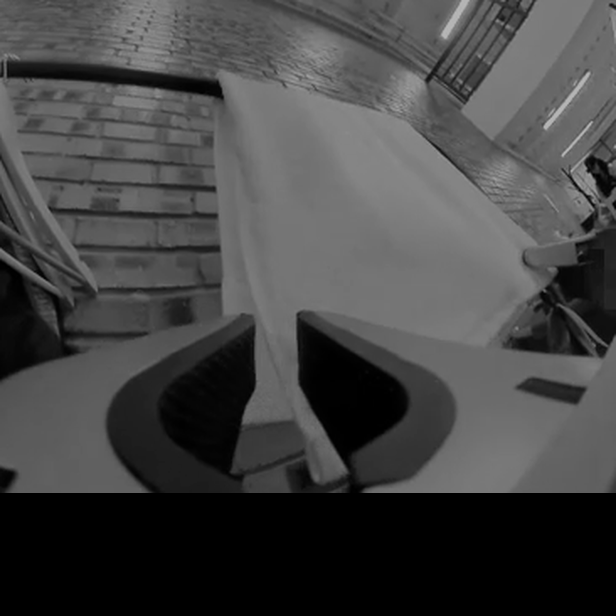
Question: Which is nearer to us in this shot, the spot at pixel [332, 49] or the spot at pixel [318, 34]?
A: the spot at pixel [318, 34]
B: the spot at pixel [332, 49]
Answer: B

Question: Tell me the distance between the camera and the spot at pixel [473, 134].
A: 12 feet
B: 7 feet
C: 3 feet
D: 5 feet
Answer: B

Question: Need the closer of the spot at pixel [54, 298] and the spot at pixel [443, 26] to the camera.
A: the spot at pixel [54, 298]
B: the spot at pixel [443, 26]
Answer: A

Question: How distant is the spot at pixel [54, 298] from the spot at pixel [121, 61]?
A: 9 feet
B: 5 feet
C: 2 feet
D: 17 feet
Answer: C

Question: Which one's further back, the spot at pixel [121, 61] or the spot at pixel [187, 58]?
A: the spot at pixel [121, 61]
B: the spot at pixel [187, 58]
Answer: B

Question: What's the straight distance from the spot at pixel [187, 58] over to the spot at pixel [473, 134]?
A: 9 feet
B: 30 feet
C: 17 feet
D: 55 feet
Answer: A

